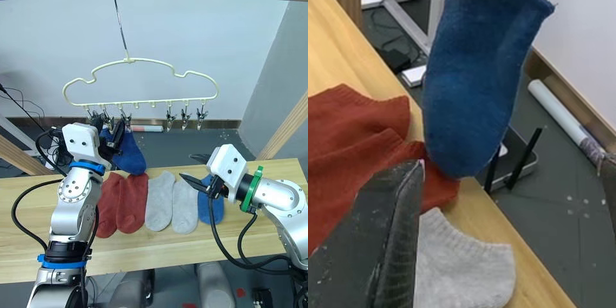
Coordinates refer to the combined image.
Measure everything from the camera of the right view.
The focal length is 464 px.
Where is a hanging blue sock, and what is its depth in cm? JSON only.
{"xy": [480, 65], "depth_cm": 32.4}
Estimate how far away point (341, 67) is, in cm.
48.2
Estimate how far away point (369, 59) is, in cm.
49.9
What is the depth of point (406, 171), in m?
0.09
